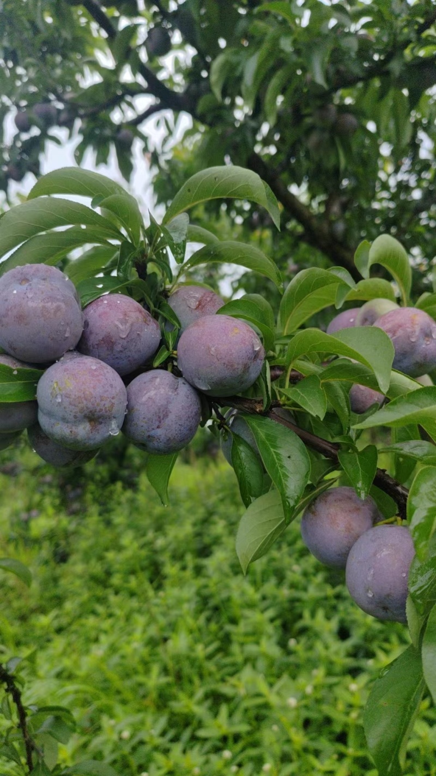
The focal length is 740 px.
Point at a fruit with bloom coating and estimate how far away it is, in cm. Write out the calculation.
Position in the image: (80, 402)
Edges: (76, 355), (86, 449)
Apparent size = √((86 - 76)² + (449 - 355)²) = 95 px
Physical size ≈ 4.7 cm
Depth = focal length × physical size / apparent size = 740 × 4.7 / 95 = 36.6 cm
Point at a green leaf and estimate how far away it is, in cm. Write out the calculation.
Position in the image: (224, 190)
Edges: (178, 191), (270, 190)
Apparent size = √((270 - 178)² + (191 - 190)²) = 92 px
Physical size ≈ 5.2 cm
Depth = focal length × physical size / apparent size = 740 × 5.2 / 92 = 41.8 cm
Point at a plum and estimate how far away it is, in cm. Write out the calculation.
Position in the image: (381, 571)
Edges: (378, 618), (384, 525)
Apparent size = √((384 - 378)² + (618 - 525)²) = 93 px
Physical size ≈ 4.7 cm
Depth = focal length × physical size / apparent size = 740 × 4.7 / 93 = 37.4 cm
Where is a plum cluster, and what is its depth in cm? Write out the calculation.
Position in the image: (362, 550)
Edges: (320, 496), (405, 621)
Apparent size = √((405 - 320)² + (621 - 496)²) = 151 px
Physical size ≈ 8.0 cm
Depth = focal length × physical size / apparent size = 740 × 8.0 / 151 = 39.2 cm
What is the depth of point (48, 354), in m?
0.377
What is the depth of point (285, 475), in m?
0.382
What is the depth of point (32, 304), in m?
0.367
